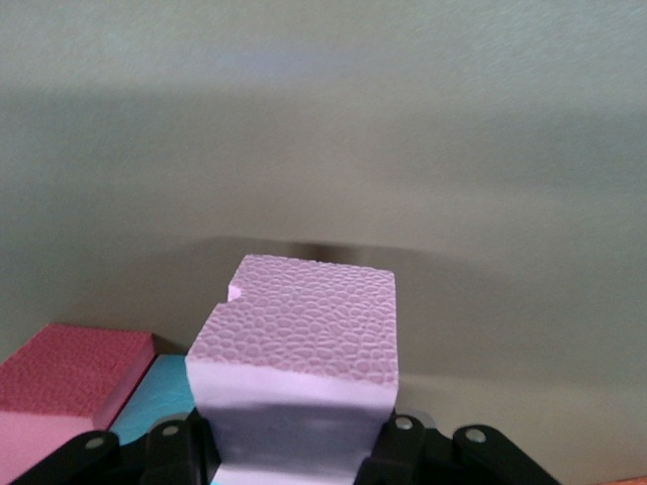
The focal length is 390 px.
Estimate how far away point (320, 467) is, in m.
0.12
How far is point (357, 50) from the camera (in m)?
0.16
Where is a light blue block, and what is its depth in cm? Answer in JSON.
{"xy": [163, 394], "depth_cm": 19.4}
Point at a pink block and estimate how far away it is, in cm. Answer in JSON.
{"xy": [293, 361], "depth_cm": 10.7}
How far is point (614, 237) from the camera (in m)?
0.18
